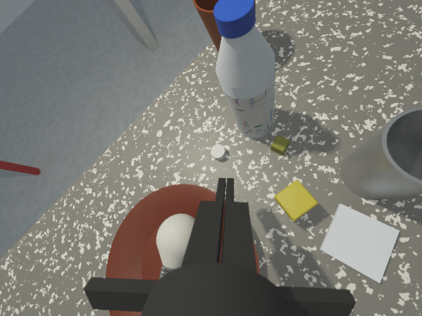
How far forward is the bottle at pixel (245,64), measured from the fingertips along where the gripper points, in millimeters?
7 mm
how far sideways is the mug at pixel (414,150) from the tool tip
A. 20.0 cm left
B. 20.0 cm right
B. 20.0 cm right
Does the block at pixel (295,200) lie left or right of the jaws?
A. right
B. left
A. right
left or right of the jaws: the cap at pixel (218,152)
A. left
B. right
A. left
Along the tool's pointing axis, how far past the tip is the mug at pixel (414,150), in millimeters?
18 mm
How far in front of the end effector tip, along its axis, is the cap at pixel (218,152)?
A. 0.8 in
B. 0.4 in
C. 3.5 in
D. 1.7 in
C. 3.5 in
